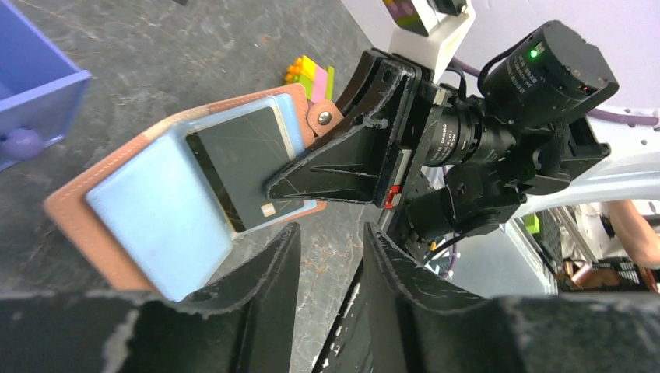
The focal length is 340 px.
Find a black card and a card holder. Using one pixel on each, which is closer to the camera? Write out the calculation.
Black card: pixel (239, 149), depth ≈ 20.8 cm
Card holder: pixel (67, 209), depth ≈ 14.3 cm
Comparison: 14.3 < 20.8
Closer: card holder
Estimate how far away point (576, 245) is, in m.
1.198
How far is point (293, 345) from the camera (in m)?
0.297
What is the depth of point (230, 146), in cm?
20.5
